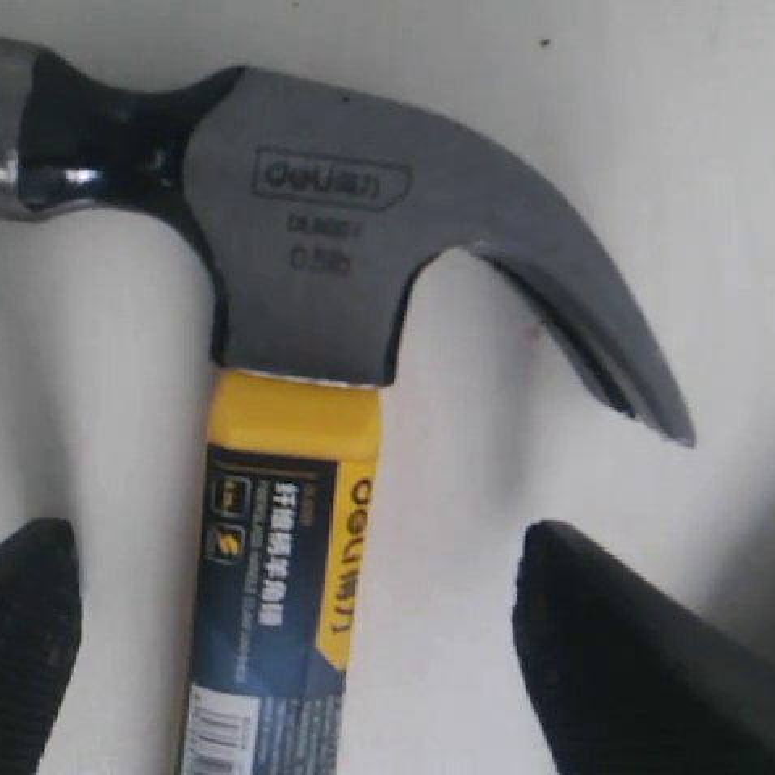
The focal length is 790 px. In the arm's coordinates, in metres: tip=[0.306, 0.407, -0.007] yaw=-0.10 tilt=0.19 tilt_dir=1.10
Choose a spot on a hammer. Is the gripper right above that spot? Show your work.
Hammer: pixel (315, 194)
Going straight down, the gripper lands at: (306, 580)
Offset right in the picture: about -0.001 m
Offset up in the picture: about 0.057 m
Picture right, in the arm's axes = (cos(yaw), sin(yaw)) = (cos(-0.10), sin(-0.10)) = (0.995, -0.100)
Picture up, in the arm's axes = (-sin(yaw), cos(yaw)) = (0.100, 0.995)
Move = offset right * picture right + offset up * picture up = -0.001 * (0.995, -0.100) + 0.057 * (0.100, 0.995) = (0.005, 0.057) m
Goal = tip + move = (0.306, 0.407) + (0.005, 0.057) = (0.311, 0.464) m
Distance to move = sqrt(0.005^2 + 0.057^2) = 0.057 m
Lined up (within 0.02 m)? 0.057 >= 0.02, so no
